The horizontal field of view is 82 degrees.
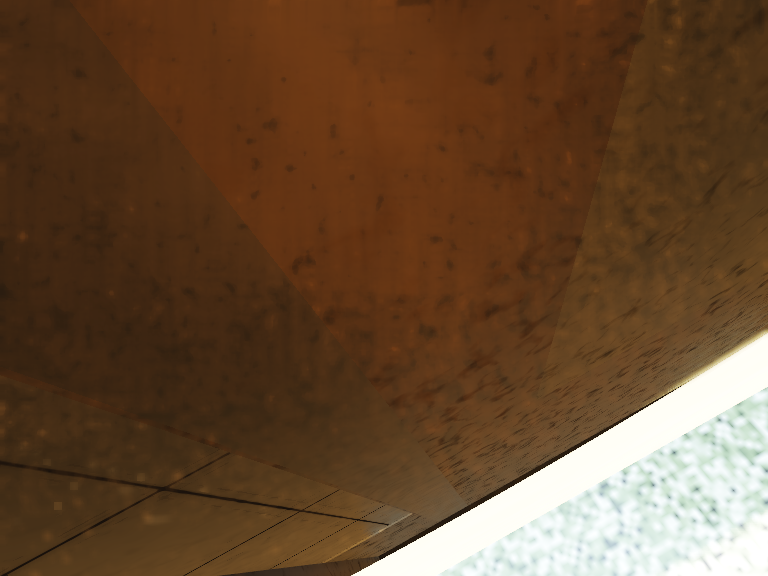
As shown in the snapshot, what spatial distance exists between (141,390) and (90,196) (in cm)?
11.3

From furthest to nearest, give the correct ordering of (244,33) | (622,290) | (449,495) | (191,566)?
(449,495) > (191,566) > (622,290) > (244,33)

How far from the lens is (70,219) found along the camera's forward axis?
0.129 m

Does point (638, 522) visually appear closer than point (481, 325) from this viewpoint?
No

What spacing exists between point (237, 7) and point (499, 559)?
413.0cm

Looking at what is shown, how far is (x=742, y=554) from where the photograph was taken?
3.176m

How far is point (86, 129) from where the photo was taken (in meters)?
0.113

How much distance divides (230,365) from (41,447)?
9.1 centimetres

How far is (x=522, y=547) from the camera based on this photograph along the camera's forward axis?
3.479 metres

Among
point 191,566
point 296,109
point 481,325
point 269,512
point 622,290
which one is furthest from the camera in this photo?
point 191,566

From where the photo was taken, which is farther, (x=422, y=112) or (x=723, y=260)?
(x=723, y=260)

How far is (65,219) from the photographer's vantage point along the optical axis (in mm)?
128

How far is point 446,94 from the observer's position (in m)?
0.153

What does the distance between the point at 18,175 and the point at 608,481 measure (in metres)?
4.255

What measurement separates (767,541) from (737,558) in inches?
9.93

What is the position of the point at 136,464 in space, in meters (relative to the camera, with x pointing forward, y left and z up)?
(0.258, 0.144, -0.103)

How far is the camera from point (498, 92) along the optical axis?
0.163m

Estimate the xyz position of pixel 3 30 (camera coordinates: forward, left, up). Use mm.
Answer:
(92, 79, 54)

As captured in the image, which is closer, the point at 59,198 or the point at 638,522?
the point at 59,198

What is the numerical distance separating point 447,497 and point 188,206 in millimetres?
1025

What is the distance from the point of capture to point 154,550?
1.284 feet

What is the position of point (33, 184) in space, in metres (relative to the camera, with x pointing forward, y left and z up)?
(0.117, 0.093, 0.027)

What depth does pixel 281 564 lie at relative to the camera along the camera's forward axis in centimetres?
73.0
